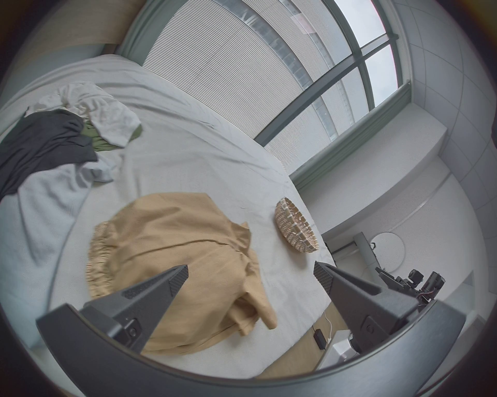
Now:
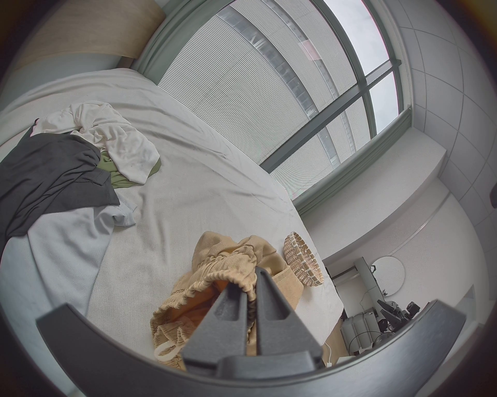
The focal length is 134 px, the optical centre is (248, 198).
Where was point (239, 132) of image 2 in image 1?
[230, 105]
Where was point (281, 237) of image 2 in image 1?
[273, 203]
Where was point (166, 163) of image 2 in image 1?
[148, 129]
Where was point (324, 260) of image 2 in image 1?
[323, 235]
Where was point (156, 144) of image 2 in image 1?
[138, 113]
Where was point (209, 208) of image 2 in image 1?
[191, 169]
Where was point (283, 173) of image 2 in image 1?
[278, 145]
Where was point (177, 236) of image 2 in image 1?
[154, 191]
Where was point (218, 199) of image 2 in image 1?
[202, 162]
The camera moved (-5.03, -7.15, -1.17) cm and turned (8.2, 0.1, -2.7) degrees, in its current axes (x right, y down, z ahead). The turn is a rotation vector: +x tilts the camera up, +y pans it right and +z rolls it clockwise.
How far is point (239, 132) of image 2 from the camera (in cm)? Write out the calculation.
In image 1: (230, 105)
Lens distortion: too large to triangulate
Depth by eye ≈ 120.2 cm
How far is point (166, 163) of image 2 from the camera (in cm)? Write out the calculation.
In image 1: (148, 129)
Lens distortion: too large to triangulate
Depth by eye ≈ 36.7 cm
